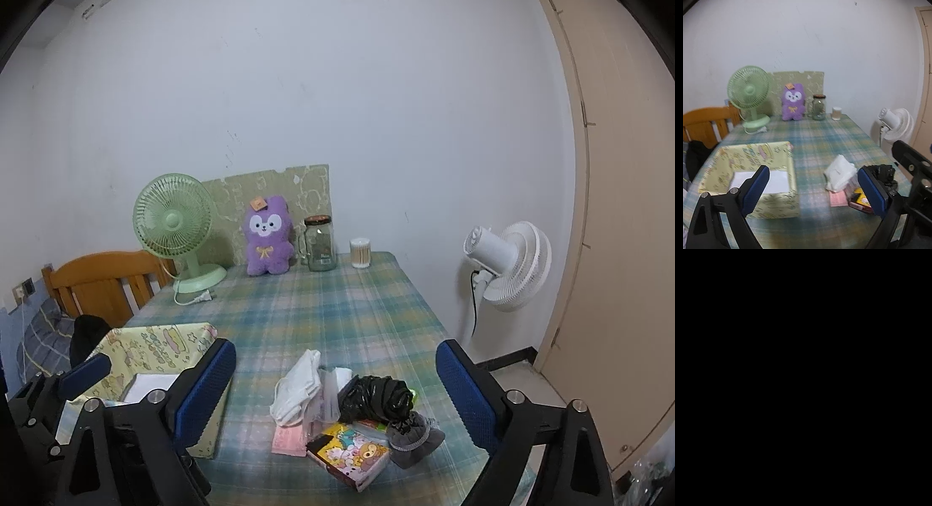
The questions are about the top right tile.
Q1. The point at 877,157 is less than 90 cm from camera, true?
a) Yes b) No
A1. a) Yes

